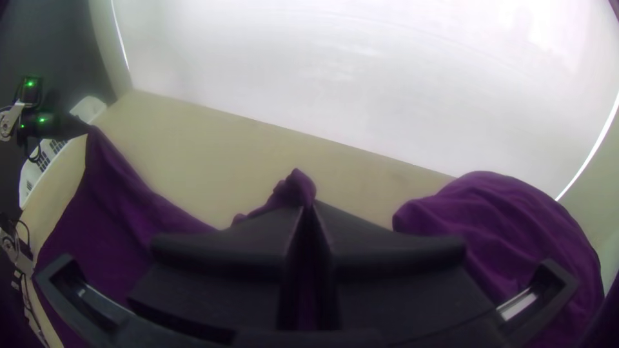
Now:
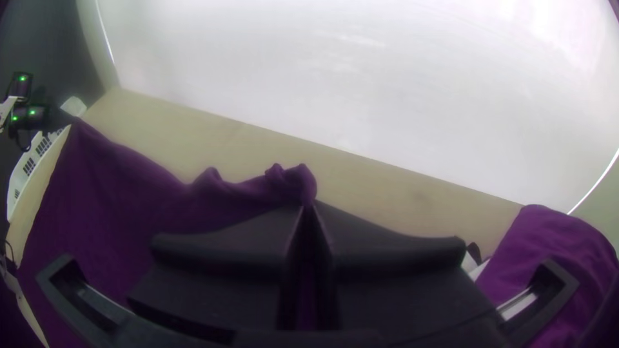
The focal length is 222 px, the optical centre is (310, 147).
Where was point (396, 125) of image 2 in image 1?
[381, 126]
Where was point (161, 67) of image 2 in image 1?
[178, 73]
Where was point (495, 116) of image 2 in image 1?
[464, 116]
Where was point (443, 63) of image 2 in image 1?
[417, 74]
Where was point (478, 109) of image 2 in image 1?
[448, 111]
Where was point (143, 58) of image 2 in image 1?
[160, 64]
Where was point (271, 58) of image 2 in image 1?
[280, 70]
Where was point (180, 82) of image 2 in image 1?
[196, 86]
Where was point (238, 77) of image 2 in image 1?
[251, 85]
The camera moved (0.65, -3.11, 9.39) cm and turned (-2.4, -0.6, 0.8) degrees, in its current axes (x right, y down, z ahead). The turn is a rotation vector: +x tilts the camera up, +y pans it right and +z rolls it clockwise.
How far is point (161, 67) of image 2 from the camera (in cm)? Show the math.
In image 1: (178, 73)
Lens distortion: too large to triangulate
Depth ≈ 53.9 cm
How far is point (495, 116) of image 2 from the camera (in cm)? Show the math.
In image 1: (464, 116)
Lens distortion: too large to triangulate
Depth ≈ 27.8 cm
